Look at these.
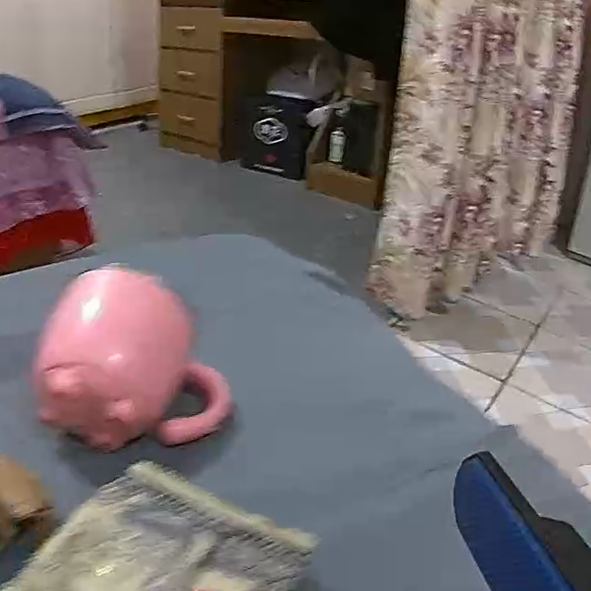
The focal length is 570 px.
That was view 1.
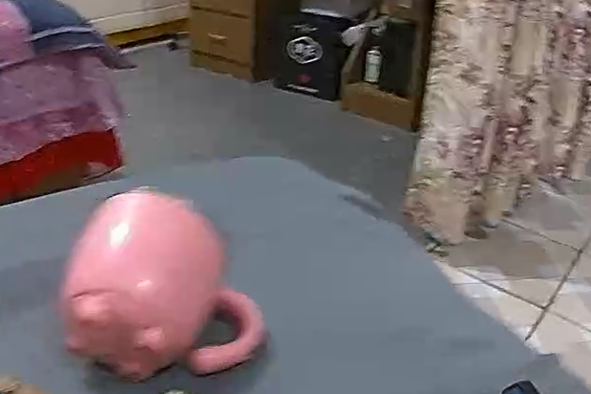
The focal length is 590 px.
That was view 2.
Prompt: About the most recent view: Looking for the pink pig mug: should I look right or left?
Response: left

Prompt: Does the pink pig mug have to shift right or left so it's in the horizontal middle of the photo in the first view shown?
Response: right

